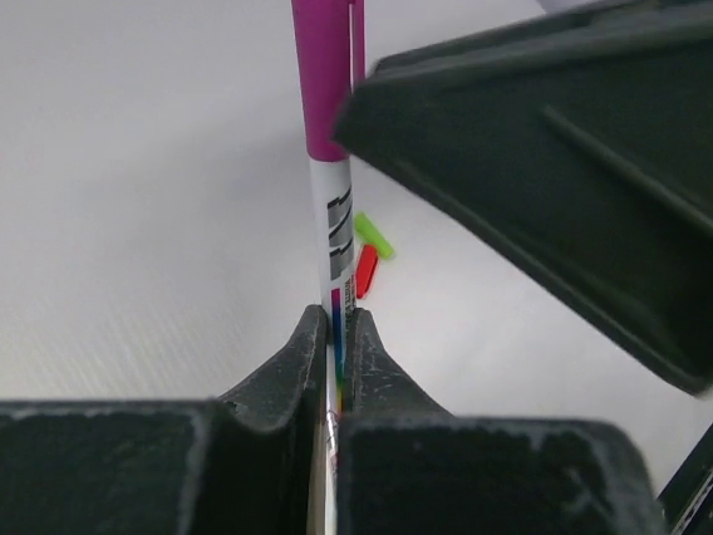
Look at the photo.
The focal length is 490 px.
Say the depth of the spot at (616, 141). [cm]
About 7.8 cm.
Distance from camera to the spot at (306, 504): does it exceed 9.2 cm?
no
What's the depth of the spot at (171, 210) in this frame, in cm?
It's roughly 34.4 cm from the lens.
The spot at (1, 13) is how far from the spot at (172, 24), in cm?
Estimated: 11.9 cm.
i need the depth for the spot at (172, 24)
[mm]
I'd say 408 mm.
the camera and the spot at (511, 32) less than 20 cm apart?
yes
